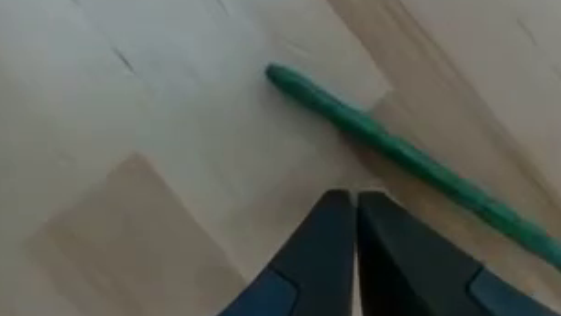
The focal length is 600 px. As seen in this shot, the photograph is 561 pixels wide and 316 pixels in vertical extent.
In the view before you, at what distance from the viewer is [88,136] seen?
11.0 cm

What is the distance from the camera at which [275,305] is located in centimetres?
6.6

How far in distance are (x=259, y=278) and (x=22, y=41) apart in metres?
0.066

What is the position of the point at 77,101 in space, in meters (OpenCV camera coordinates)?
(-0.037, -0.010, 0.109)

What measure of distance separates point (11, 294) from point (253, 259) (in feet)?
0.150

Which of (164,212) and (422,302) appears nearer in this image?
(422,302)

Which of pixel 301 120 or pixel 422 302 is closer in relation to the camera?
pixel 422 302

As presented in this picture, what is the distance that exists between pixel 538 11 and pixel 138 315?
0.092 m

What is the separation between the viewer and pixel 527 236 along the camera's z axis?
0.355 ft

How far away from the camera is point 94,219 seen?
0.112m

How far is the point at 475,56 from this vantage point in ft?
0.345

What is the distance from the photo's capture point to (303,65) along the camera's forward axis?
0.350 feet

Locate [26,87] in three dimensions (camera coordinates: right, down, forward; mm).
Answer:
(-46, -13, 109)

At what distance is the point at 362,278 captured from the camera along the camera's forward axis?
0.315 feet

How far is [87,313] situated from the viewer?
0.115 metres

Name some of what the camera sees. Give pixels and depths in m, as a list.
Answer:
- tulip stem (461,201): 0.108 m

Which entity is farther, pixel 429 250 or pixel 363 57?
pixel 363 57
